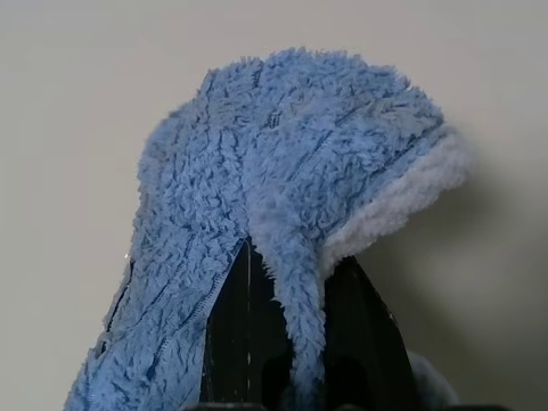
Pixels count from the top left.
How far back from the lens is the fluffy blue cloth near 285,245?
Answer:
Looks like 9.2cm.
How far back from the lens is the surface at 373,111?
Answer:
Looks like 10.4cm.
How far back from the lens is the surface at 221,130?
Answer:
Looks like 11.5cm.
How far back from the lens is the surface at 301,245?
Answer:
Looks like 9.1cm.
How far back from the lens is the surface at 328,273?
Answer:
Looks like 9.6cm.
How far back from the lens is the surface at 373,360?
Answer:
Looks like 7.6cm.
